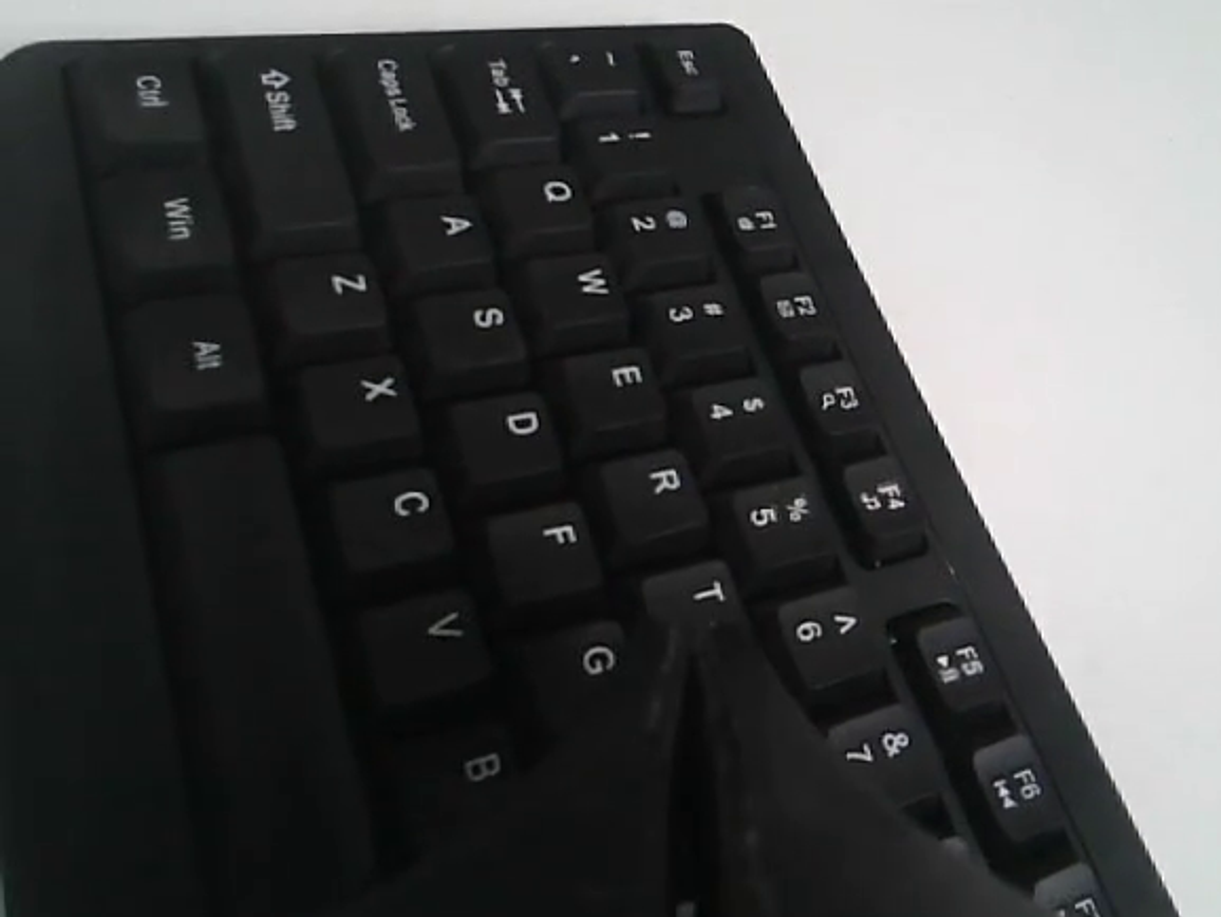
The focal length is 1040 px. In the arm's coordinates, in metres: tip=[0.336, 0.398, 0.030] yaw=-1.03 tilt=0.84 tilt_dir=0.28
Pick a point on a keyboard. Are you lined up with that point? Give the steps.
Keyboard: pixel (434, 360)
Where the gripper would land if lowered vertically: (640, 780)
Offset right in the picture ~ -0.032 m
Offset up in the picture ~ 0.059 m
Picture right, in the arm's axes = (cos(yaw), sin(yaw)) = (cos(-1.03), sin(-1.03)) = (0.515, -0.857)
Picture up, in the arm's axes = (-sin(yaw), cos(yaw)) = (0.857, 0.515)
Move = offset right * picture right + offset up * picture up = -0.032 * (0.515, -0.857) + 0.059 * (0.857, 0.515) = (0.034, 0.058) m
Goal = tip + move = (0.336, 0.398) + (0.034, 0.058) = (0.370, 0.456) m
Length of the move = sqrt(0.034**2 + 0.058**2) = 0.067 m
Lined up (within 0.02 m)? 0.067 >= 0.02, so no
